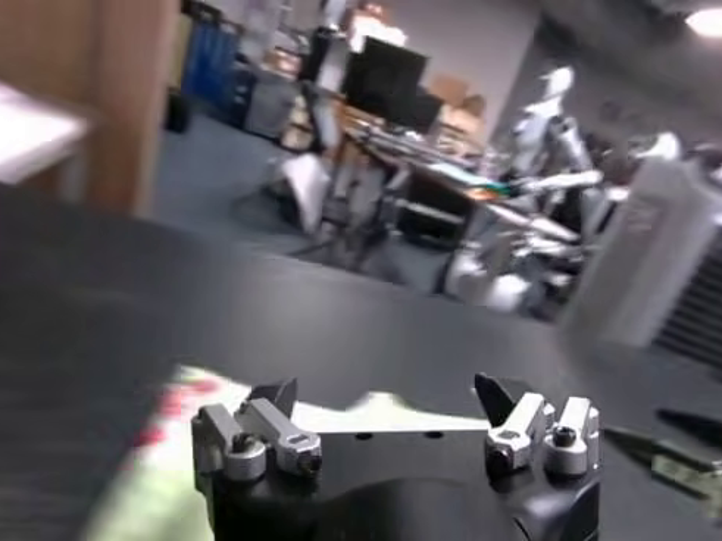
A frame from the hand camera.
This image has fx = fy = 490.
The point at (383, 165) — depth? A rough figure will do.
236 cm
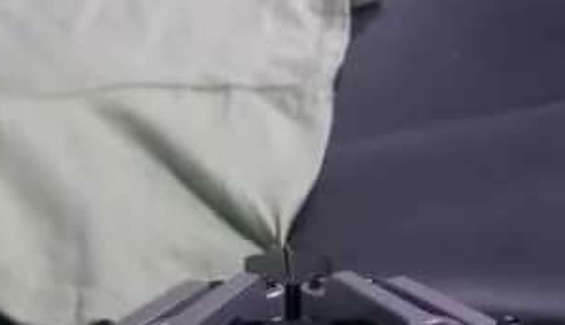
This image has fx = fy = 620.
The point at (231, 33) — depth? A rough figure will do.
35 cm
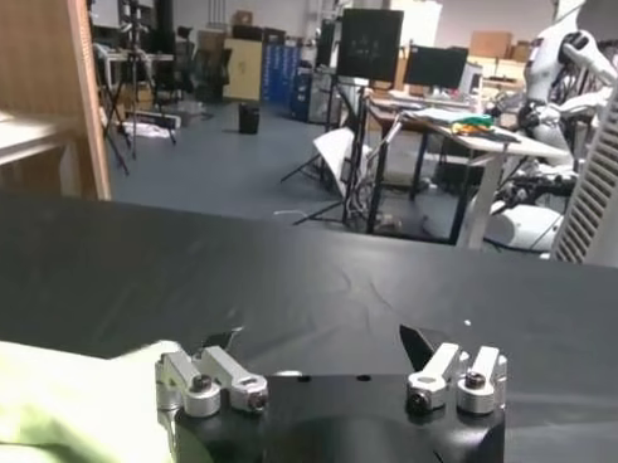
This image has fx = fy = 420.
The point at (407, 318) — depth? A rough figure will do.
43 cm
